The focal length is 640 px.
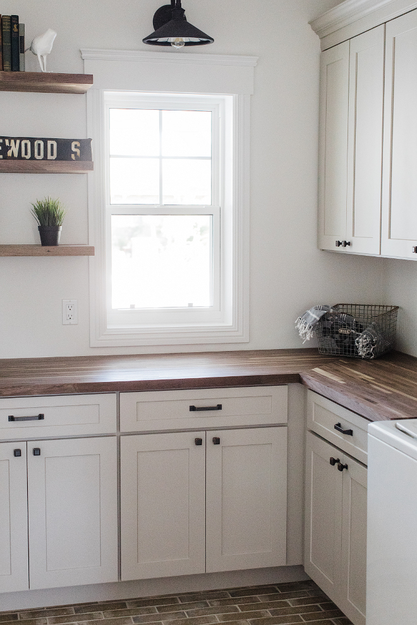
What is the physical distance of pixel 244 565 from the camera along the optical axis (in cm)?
266

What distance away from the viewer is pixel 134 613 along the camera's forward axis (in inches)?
101

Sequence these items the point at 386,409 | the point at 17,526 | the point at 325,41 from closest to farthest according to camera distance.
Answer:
the point at 386,409
the point at 17,526
the point at 325,41

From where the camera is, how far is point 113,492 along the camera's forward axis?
2518 mm

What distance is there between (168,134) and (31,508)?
5.89 feet

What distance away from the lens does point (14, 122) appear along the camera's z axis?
9.14ft

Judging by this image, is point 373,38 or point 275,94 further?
point 275,94

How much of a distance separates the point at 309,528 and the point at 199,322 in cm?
110

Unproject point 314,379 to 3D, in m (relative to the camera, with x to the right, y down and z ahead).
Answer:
(0.42, 0.26, 2.49)

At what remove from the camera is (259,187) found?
3.06 metres

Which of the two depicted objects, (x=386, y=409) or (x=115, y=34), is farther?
(x=115, y=34)

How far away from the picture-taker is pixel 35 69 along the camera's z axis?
2760mm

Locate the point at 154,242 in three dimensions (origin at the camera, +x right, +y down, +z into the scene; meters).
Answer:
(-0.26, -0.34, 3.11)

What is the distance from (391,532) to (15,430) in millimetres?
1411

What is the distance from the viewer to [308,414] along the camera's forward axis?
2617 mm

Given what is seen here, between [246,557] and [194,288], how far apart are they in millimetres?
1273

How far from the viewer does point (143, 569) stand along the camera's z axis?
257 centimetres

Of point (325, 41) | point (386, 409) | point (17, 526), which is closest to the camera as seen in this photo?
point (386, 409)

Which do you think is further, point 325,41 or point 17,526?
point 325,41

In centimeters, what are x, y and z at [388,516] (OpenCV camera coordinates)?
(51, 57, 180)

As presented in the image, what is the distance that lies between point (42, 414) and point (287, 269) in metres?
1.37

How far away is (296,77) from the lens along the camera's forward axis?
303cm

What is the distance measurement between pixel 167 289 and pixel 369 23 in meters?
1.47
